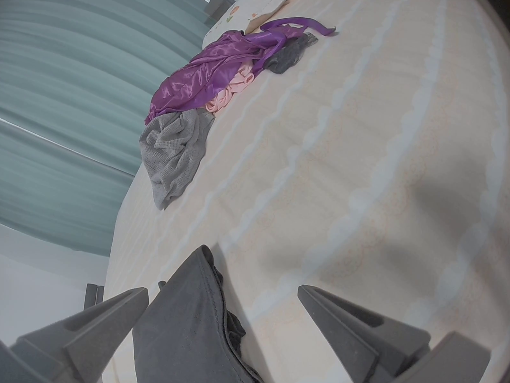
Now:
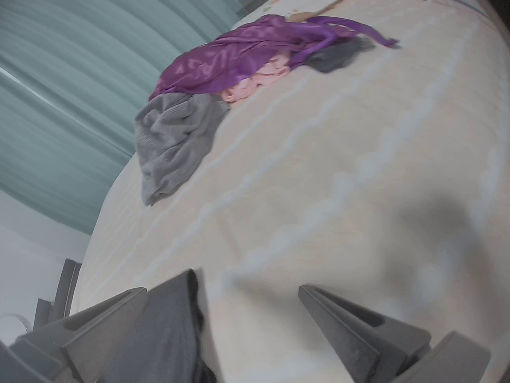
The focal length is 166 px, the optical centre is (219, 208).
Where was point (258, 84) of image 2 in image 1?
[232, 93]
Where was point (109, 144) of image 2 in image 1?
[110, 169]
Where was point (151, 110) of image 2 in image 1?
[150, 131]
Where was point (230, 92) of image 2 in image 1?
[212, 103]
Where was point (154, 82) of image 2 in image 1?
[145, 105]
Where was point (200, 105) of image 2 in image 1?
[189, 120]
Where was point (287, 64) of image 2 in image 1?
[251, 71]
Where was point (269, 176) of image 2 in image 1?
[248, 162]
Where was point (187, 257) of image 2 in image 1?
[201, 235]
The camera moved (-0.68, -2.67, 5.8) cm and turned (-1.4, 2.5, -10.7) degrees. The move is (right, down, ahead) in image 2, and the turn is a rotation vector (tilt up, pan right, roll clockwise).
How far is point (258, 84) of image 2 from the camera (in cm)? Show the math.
In image 1: (232, 93)
Lens distortion: too large to triangulate
Estimated depth ~ 25.4 cm
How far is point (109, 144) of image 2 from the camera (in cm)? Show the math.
In image 1: (110, 169)
Lens distortion: too large to triangulate
Estimated depth ~ 133.1 cm
